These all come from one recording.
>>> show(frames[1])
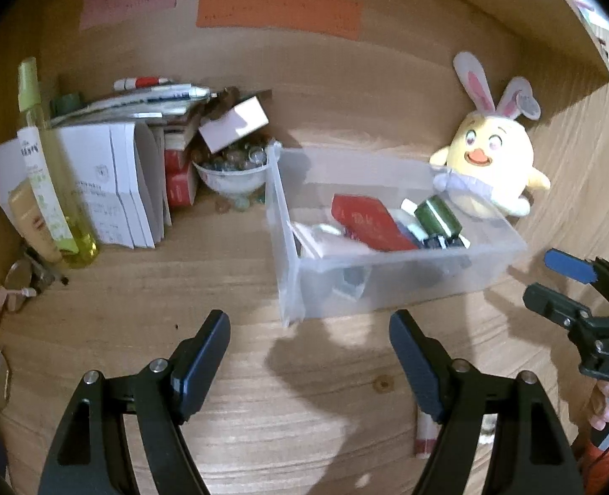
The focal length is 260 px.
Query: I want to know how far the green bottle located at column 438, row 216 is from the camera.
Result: around 265 mm
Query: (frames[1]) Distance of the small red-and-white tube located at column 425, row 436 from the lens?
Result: around 131 mm
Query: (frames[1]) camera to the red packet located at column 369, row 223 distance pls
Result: around 248 mm
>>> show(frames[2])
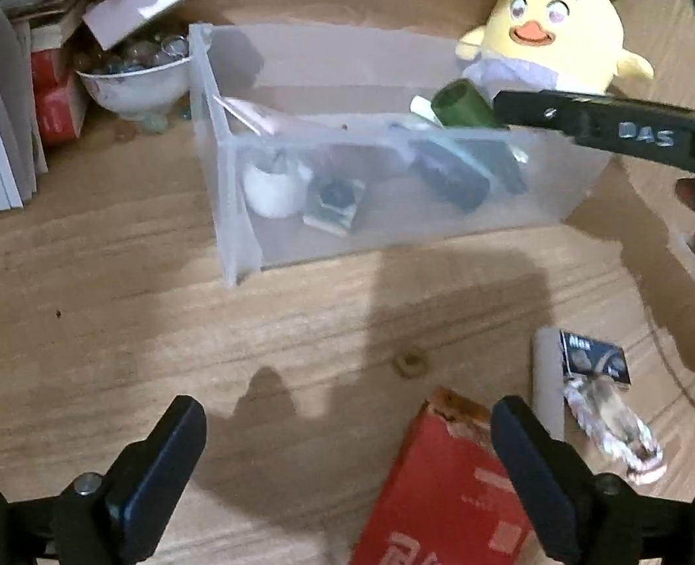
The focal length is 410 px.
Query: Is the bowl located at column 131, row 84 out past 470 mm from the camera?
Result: no
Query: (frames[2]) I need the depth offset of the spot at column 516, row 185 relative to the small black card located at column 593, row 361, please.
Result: around 30 mm
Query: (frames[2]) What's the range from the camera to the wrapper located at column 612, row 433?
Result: around 151 mm
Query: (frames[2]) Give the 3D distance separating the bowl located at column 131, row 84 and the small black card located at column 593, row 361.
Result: around 327 mm
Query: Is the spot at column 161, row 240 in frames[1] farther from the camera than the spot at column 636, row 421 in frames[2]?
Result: yes
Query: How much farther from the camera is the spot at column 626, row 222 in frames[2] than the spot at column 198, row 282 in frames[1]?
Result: 85 mm
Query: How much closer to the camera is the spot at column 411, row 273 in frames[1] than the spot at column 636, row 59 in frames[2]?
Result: 76 mm
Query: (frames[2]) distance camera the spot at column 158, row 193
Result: around 218 mm
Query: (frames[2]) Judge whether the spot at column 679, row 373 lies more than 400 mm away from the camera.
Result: no
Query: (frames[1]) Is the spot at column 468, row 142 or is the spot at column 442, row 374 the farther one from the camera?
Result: the spot at column 468, row 142
